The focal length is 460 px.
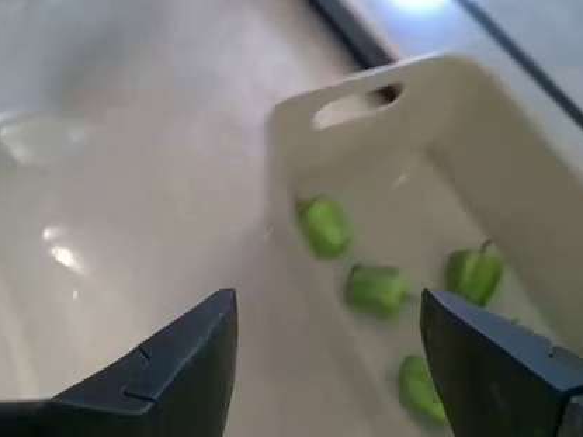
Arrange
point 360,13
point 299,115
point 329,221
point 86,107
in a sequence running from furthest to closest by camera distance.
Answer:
point 360,13
point 86,107
point 329,221
point 299,115

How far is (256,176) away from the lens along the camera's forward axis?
30.0 cm

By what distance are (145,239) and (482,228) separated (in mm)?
209

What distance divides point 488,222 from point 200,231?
17.8 centimetres

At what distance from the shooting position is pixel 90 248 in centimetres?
26.2

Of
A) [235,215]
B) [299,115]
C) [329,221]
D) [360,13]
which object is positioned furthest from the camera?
[360,13]

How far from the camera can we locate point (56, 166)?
0.939ft

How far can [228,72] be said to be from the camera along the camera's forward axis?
342 millimetres

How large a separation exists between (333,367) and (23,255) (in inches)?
7.26

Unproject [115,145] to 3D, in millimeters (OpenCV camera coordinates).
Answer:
(-115, -48, 299)

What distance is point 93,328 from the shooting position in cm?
24.1

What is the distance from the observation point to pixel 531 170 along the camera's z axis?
0.799 feet

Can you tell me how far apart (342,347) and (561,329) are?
12.7 centimetres

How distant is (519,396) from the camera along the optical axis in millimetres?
67

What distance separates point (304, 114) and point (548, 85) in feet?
5.571

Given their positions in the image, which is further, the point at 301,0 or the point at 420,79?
the point at 301,0

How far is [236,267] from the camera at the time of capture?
0.877 feet

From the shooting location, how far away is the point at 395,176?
0.996 ft

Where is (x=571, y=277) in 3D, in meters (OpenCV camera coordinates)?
(0.149, 0.031, 0.239)

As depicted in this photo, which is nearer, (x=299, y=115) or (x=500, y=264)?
(x=299, y=115)

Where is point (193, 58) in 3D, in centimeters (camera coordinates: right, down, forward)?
(-7.4, -12.0, 34.4)

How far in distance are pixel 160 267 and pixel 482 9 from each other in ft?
6.307

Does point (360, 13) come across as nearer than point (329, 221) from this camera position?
No
